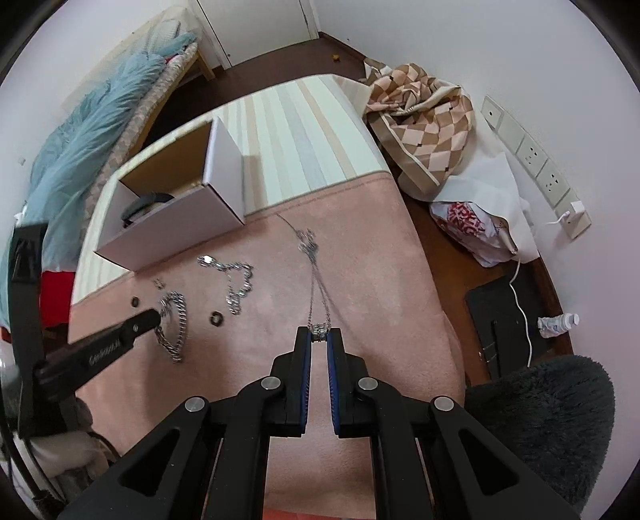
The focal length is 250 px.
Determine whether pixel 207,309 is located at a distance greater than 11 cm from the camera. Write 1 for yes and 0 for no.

1

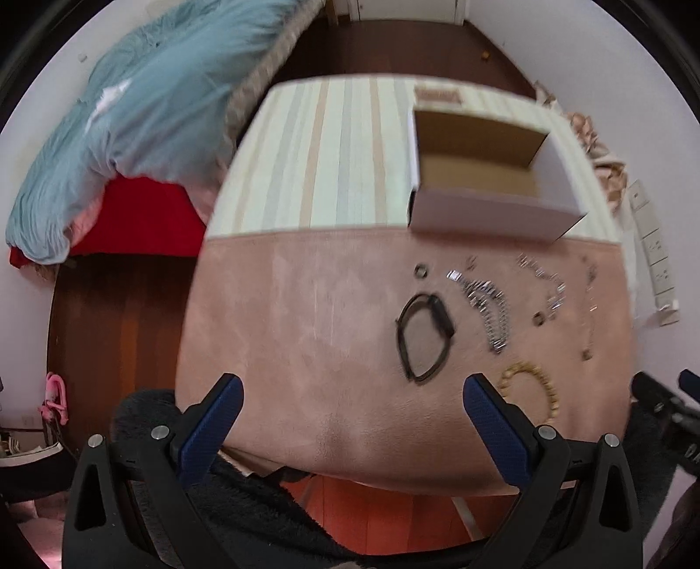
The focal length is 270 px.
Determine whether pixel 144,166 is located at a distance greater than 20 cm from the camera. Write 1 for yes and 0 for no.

1

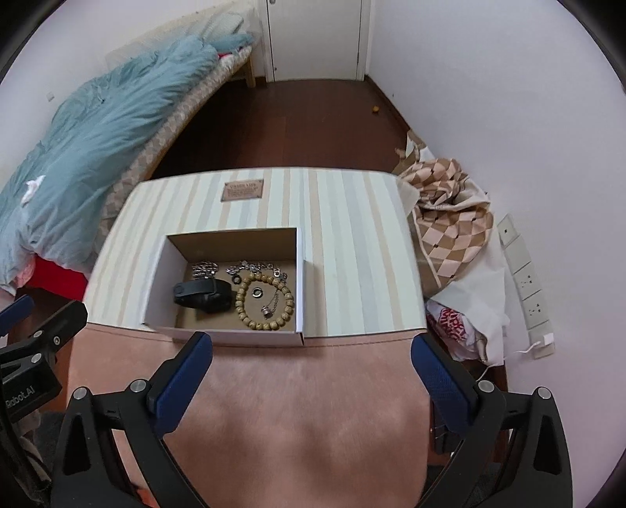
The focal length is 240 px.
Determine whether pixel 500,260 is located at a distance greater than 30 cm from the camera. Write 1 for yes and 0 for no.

1

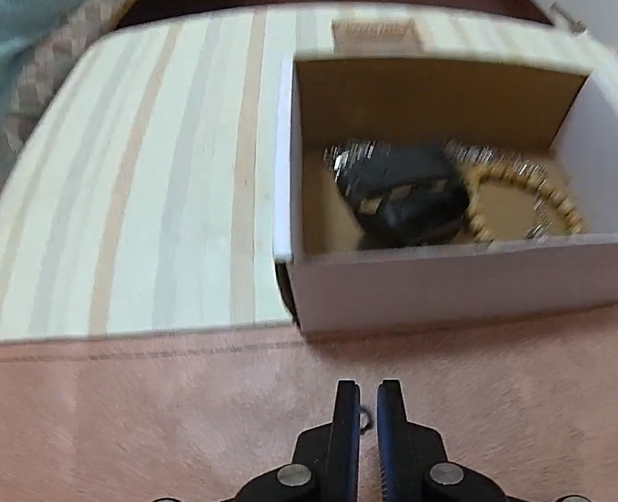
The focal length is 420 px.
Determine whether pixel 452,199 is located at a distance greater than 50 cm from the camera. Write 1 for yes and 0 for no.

0

